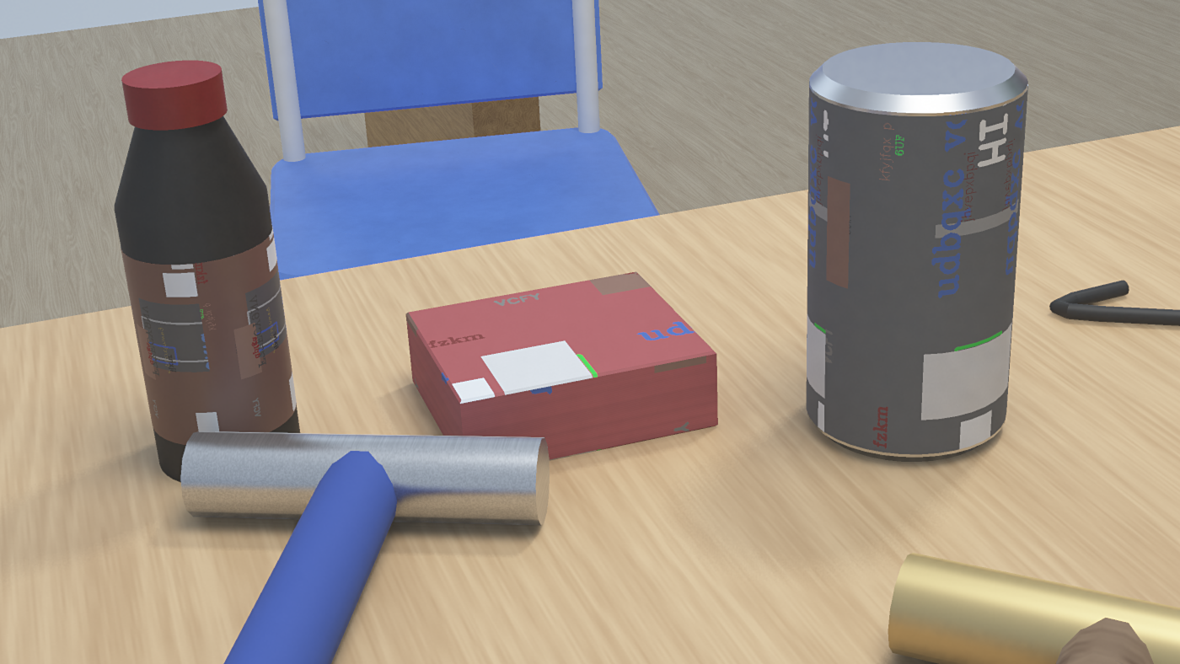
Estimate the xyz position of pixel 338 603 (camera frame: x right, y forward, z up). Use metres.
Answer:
(-0.067, 0.446, -0.073)

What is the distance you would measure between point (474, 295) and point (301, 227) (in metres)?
1.261

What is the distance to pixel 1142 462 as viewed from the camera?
53.0 centimetres

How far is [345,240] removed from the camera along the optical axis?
6.097ft

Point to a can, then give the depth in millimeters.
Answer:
(913, 246), 502 millimeters

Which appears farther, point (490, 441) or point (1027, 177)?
point (1027, 177)

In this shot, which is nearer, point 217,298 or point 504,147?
point 217,298

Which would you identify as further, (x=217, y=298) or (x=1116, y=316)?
(x=1116, y=316)

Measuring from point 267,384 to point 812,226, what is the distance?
0.181 m

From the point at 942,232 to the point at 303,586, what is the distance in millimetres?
213

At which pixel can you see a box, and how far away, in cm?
(565, 366), 54.8 cm

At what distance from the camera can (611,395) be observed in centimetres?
54.6

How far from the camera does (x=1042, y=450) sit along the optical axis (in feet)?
1.772

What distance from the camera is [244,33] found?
4.548 meters

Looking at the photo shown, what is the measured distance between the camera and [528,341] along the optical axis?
0.567 metres

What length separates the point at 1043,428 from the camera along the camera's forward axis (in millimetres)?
553

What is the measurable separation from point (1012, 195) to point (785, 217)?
0.762ft

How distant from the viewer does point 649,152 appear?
3493 mm

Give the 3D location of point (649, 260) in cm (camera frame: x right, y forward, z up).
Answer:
(2.5, 70.0, 3.0)
